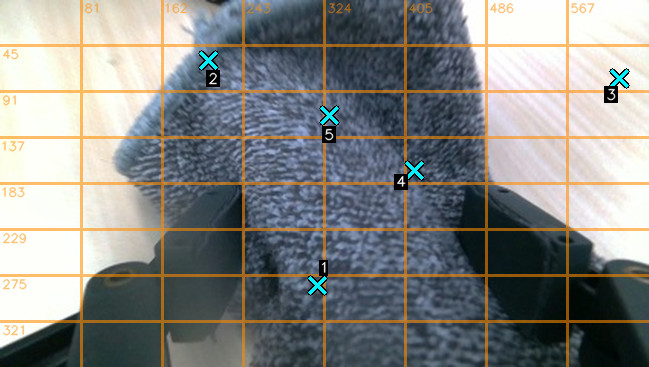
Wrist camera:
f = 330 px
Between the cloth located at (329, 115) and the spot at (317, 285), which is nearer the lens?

the spot at (317, 285)

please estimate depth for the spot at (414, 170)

3.9 inches

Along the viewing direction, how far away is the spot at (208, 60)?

3.6 inches

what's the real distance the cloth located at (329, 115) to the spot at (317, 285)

1.8 inches

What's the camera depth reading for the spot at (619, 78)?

5.9 inches

